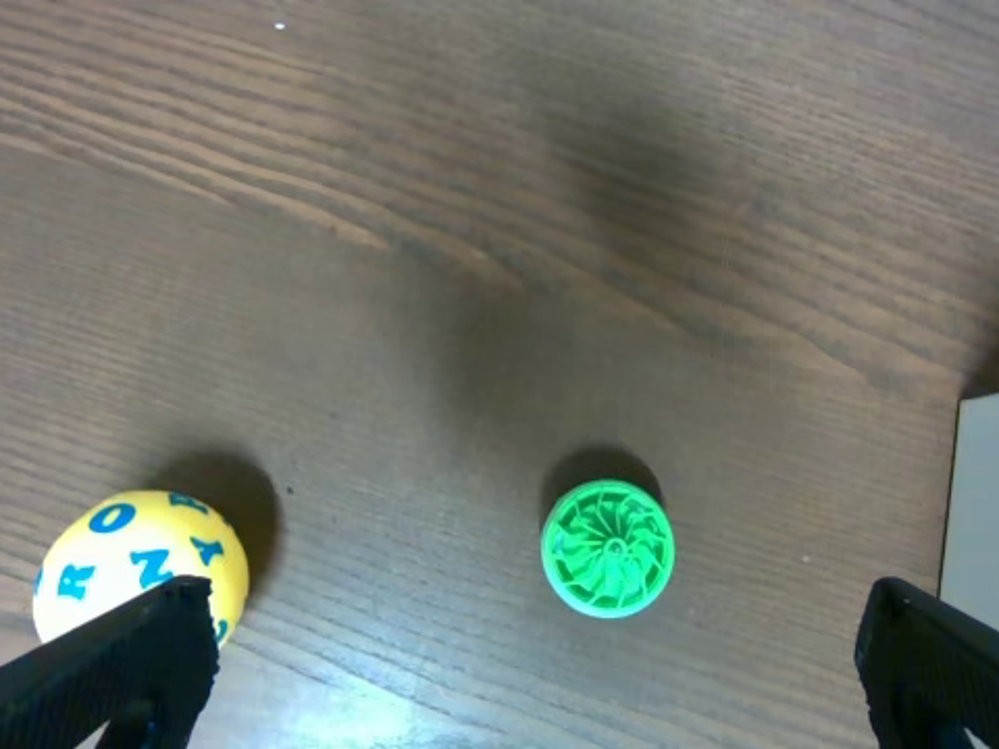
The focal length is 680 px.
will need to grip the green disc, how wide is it ~0.050 meters
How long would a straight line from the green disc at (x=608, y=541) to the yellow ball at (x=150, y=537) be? ~0.159 meters
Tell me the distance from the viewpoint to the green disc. ~0.257 meters
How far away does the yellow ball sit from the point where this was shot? ~0.219 meters
